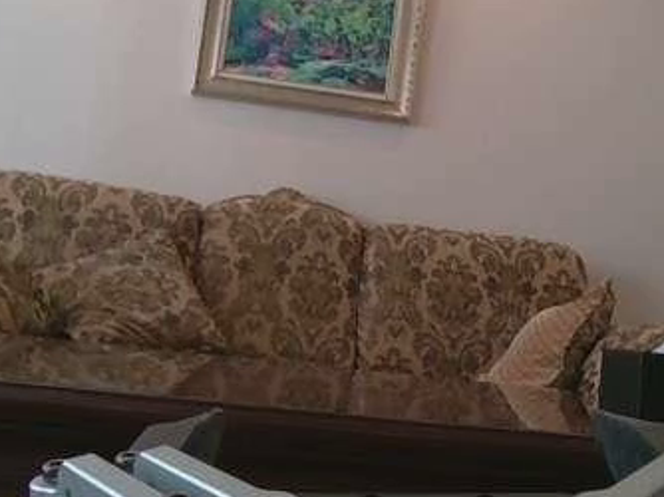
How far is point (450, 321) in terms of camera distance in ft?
7.96

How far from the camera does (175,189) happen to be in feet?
9.06

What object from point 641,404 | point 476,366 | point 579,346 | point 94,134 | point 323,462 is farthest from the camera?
point 94,134

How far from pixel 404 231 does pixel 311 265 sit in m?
0.33

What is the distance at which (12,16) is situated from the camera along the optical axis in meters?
2.77

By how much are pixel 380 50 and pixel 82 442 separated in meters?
2.40

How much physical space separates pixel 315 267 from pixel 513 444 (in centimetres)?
181.4

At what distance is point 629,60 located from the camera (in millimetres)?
2940

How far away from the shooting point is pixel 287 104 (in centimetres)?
281.4

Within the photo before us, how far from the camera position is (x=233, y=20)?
282.2 cm

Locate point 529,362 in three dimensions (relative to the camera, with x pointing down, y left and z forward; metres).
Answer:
(0.310, -0.539, 2.092)

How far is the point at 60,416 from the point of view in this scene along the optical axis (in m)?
0.65

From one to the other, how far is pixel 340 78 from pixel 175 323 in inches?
45.18

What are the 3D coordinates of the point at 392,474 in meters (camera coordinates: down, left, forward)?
(0.197, -0.054, 0.677)

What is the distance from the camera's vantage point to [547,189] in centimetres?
286.8

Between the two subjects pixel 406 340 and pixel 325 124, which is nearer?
pixel 406 340

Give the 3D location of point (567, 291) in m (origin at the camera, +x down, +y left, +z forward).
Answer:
(0.138, -0.766, 2.491)

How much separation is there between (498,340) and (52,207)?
1.43 metres

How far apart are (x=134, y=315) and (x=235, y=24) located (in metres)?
1.22

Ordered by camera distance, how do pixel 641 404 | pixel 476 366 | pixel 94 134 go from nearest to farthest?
pixel 641 404, pixel 476 366, pixel 94 134

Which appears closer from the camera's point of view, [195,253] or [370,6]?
[195,253]

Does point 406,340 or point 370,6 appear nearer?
point 406,340

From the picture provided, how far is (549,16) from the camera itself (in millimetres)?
2931
